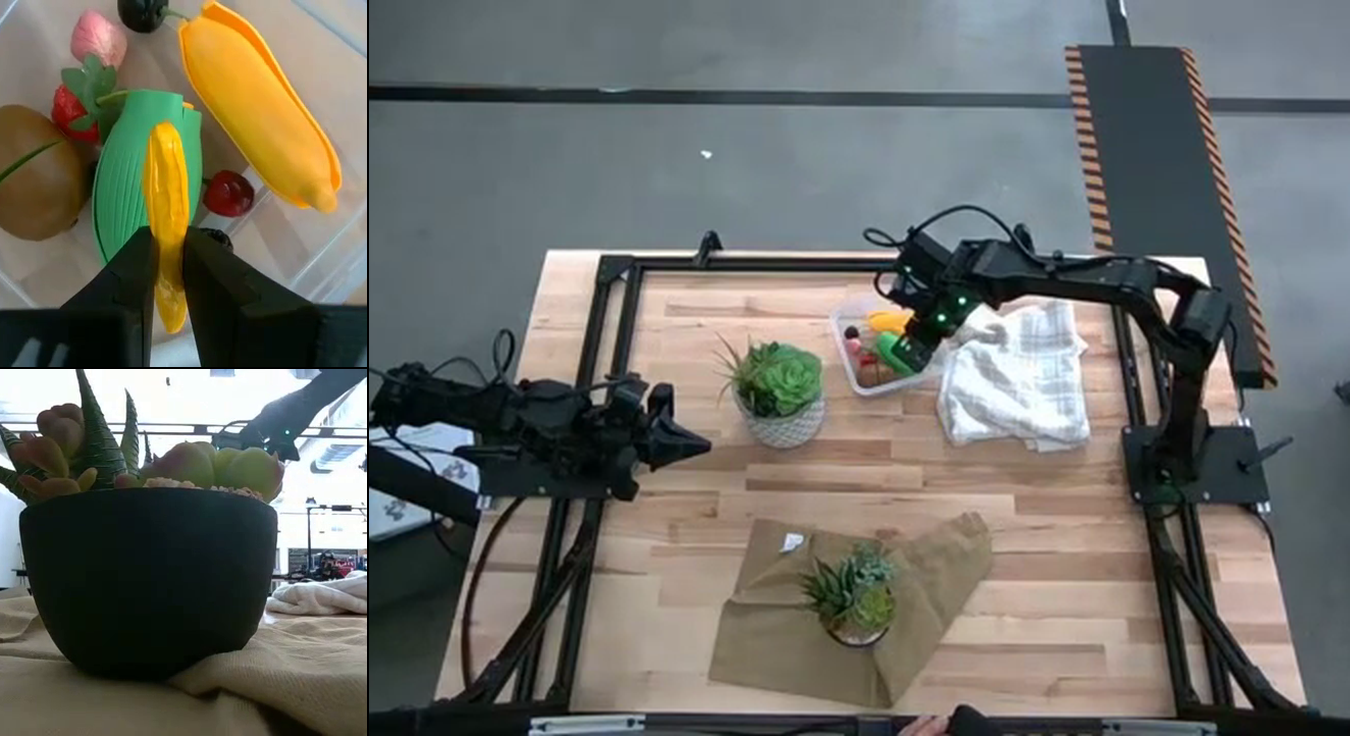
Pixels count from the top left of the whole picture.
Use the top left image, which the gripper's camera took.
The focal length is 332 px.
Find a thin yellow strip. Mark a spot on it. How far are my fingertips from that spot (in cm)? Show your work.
Where the fingertips would meet: pixel (171, 240), depth ≈ 10.9 cm
Thin yellow strip: pixel (163, 199), depth ≈ 9.6 cm
Ahead = object depth - fingertip depth = 9.6 - 10.9 = -1.3 cm
Right of the fingertips ≈ -0.4 cm
Down from the fingertips ≈ -1.4 cm
Total distance = √(ahead² + right² + down²) = √((-1.3)² + (-0.4)² + (-1.4)²) = 2.0 cm
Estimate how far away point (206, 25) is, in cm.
13.4
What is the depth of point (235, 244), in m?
0.173
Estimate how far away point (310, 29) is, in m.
0.165
